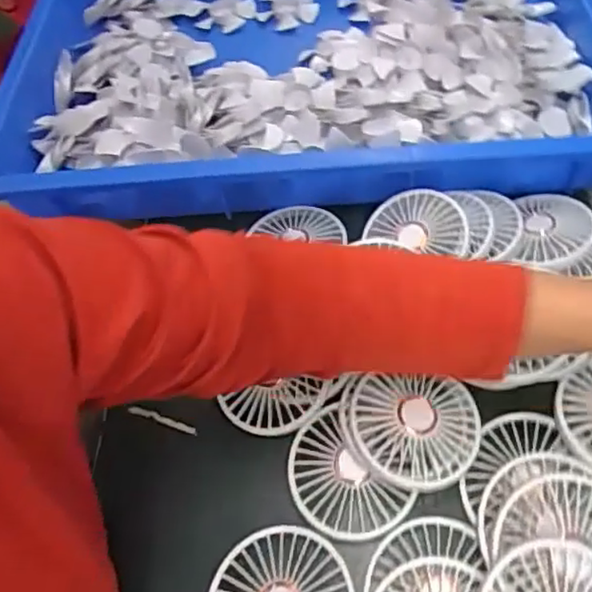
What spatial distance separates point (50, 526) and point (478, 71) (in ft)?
1.57

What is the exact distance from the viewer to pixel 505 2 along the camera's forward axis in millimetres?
633

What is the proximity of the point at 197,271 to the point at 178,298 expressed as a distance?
2.3 centimetres

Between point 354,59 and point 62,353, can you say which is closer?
point 62,353

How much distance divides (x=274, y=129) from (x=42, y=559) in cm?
38.3

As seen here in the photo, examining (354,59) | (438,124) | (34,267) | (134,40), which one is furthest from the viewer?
(134,40)

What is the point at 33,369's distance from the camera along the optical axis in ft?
0.89

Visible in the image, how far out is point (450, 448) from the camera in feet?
1.41

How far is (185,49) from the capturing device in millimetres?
663

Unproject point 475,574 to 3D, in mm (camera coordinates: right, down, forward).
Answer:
(107, 160, 388)

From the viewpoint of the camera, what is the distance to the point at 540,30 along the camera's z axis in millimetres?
591

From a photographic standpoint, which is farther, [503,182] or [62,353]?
[503,182]

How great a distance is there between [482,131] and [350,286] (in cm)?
25.2

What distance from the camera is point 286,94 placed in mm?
589

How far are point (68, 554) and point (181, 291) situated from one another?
122 millimetres

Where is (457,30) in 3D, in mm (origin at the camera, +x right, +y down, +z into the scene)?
(159, -262, 573)

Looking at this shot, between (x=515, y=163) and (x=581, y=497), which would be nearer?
(x=581, y=497)

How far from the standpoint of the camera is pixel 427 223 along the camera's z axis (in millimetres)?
490

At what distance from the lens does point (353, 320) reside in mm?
365

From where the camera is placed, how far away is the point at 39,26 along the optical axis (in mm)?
699

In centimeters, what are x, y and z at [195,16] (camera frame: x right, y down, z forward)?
(-11.8, -33.0, 70.5)

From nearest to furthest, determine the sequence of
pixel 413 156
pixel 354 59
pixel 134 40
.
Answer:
pixel 413 156 → pixel 354 59 → pixel 134 40

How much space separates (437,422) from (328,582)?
118 mm
